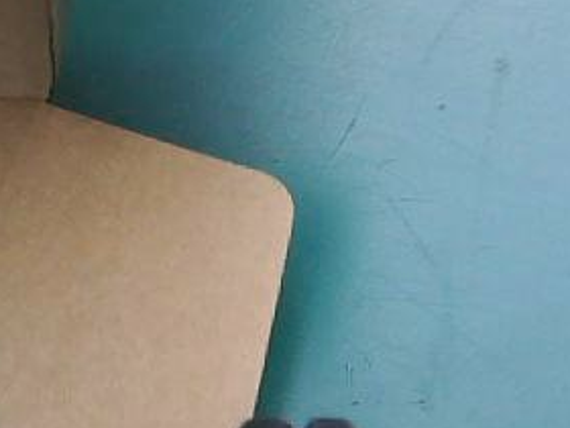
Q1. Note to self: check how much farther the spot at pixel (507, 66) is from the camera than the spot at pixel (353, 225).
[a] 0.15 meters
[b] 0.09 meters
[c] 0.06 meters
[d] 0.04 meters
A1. c

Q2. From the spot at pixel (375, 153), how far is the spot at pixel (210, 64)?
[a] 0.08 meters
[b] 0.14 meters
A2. a

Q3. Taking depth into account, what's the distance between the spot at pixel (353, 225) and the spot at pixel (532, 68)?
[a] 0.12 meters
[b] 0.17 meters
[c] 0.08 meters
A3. a

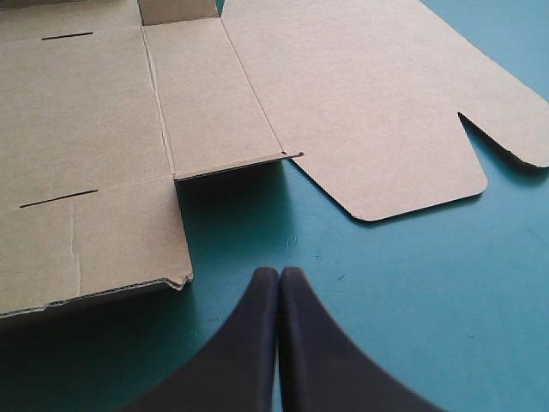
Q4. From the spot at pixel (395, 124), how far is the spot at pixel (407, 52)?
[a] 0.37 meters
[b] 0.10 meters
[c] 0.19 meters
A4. b

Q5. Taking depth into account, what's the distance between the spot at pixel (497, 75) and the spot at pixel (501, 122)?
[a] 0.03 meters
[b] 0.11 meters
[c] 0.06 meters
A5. c

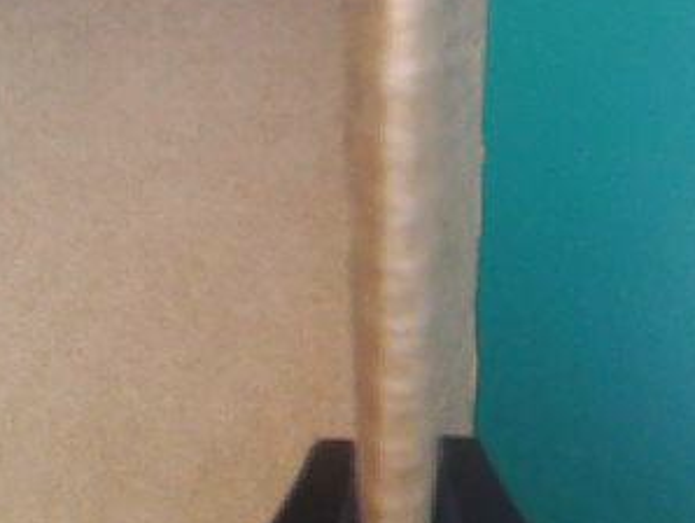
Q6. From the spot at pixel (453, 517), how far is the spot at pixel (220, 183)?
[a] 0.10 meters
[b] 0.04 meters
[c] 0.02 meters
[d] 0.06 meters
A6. a

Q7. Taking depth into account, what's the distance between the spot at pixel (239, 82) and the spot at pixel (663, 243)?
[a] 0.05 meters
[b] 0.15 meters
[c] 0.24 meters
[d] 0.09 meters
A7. c

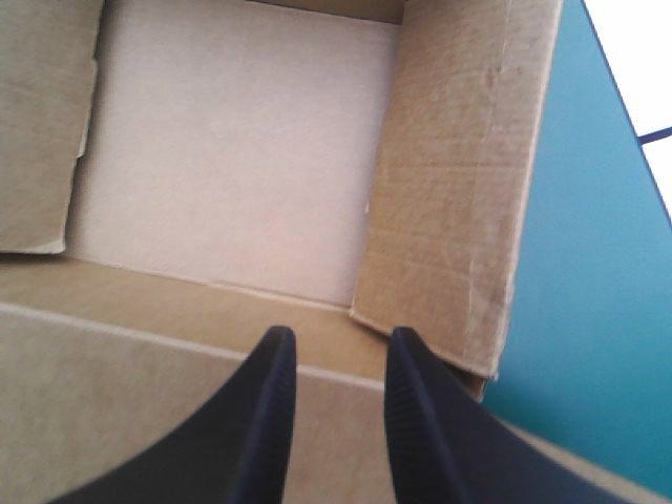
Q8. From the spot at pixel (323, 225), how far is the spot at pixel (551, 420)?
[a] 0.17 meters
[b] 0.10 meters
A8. a

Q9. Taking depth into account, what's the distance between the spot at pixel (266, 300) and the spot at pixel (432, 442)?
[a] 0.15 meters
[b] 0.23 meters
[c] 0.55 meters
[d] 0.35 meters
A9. b

